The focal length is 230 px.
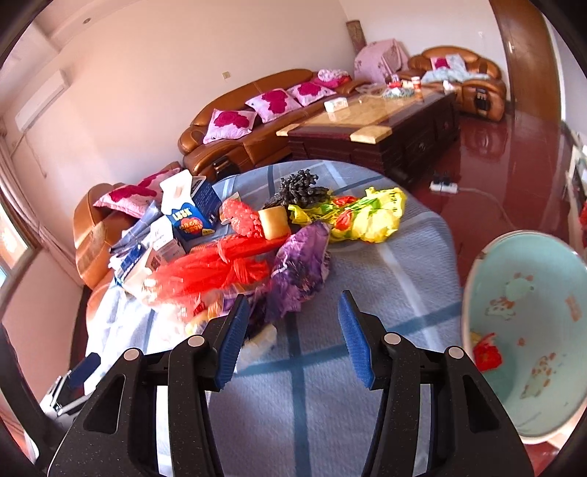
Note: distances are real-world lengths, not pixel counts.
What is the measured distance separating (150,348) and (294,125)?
1.455 m

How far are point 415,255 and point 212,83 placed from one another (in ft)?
9.557

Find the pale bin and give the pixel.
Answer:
[528,330]

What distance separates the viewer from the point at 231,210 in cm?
22.5

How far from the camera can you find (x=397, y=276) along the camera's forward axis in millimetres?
172

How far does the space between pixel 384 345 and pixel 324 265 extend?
0.132 meters

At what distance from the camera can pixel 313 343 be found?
0.168 metres

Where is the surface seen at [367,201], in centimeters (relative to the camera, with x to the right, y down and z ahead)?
(6.8, -3.4, 19.1)

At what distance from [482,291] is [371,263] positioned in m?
0.114

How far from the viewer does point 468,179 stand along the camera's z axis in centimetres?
102.4

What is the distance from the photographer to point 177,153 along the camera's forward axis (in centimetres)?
227.0

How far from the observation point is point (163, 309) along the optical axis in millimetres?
190

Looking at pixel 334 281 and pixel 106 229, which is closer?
pixel 334 281

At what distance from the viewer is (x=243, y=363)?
0.165 metres

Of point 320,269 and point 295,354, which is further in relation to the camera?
point 320,269

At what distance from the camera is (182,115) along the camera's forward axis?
2.119 meters

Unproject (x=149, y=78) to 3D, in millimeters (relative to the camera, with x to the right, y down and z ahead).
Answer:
(-1598, -1845, 1691)

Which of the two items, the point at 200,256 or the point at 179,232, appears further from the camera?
the point at 179,232
